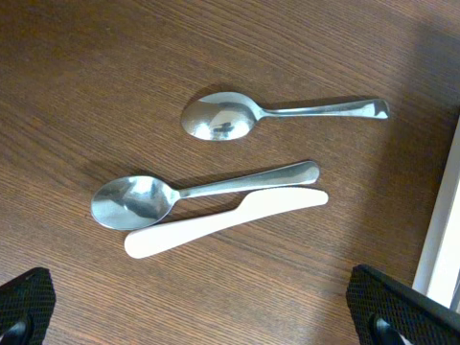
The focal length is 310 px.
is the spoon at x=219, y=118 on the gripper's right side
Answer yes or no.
yes
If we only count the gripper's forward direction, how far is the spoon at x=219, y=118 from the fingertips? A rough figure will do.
approx. 188mm
